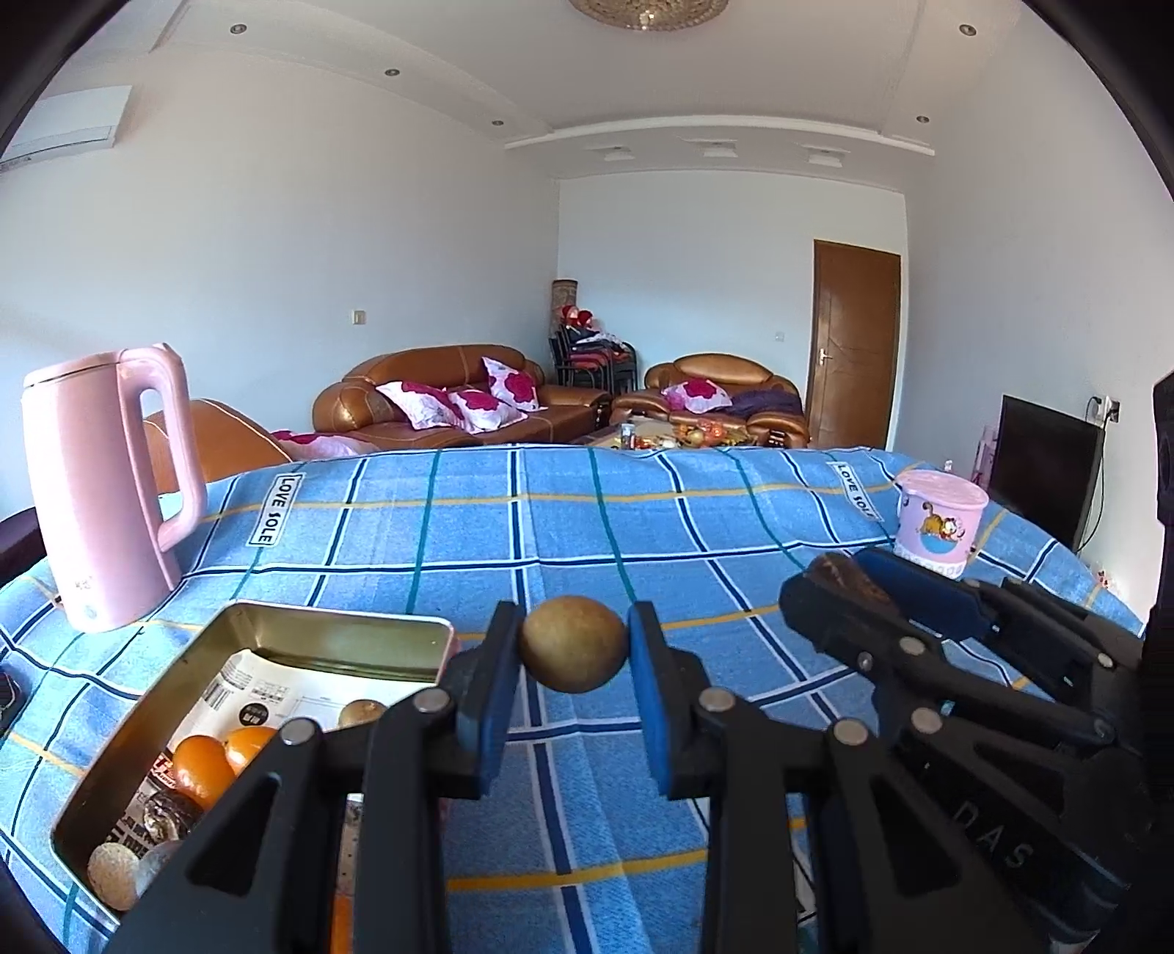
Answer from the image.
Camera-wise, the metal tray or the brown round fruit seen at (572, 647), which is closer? the brown round fruit
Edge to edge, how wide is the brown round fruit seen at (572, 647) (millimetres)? 26 millimetres
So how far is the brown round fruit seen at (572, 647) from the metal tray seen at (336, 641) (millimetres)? 177 millimetres
